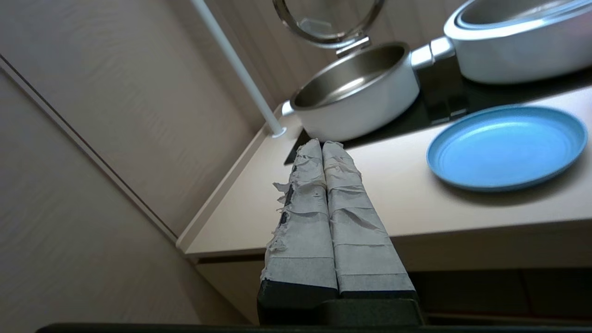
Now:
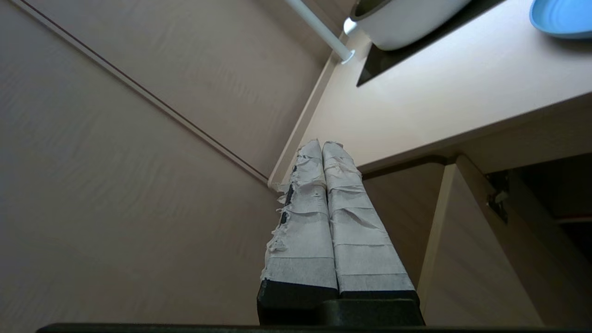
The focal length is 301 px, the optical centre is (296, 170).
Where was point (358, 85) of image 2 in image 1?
[285, 163]
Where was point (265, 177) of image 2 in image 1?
[175, 236]
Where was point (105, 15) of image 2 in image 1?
[35, 28]
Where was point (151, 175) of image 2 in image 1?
[37, 215]
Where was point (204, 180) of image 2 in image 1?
[103, 229]
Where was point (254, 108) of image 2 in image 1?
[179, 161]
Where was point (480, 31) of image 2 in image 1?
[391, 152]
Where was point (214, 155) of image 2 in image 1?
[123, 202]
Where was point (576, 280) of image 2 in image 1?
out of view
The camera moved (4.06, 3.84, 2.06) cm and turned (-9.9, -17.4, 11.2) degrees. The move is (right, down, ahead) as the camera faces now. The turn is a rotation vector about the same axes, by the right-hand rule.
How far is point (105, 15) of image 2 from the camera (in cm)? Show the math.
Same point in image 1: (35, 28)
Lens distortion: small
With the camera's turn undone = (35, 28) rotated by (9.9, 17.4, -11.2) degrees = (129, 36)
Disparity in x = 129 - 105 = 24 px
Pixels from centre = 129 - 296 = -167 px
Depth = (focal length * move right - pixels from centre * move ahead) / disparity = (301 * 4.06 - (-167) * 2.06) / 24 = (1222.06 - (-344.02)) / 24 = 1566.08 / 24 = 65.3 cm
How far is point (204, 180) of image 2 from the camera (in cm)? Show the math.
Same point in image 1: (103, 229)
Lens distortion: small
With the camera's turn undone = (103, 229) rotated by (9.9, 17.4, -11.2) degrees = (224, 195)
Disparity in x = 224 - 204 = 20 px
Pixels from centre = 224 - 296 = -72 px
Depth = (focal length * move right - pixels from centre * move ahead) / disparity = (301 * 4.06 - (-72) * 2.06) / 20 = (1222.06 - (-148.32)) / 20 = 1370.38 / 20 = 68.5 cm
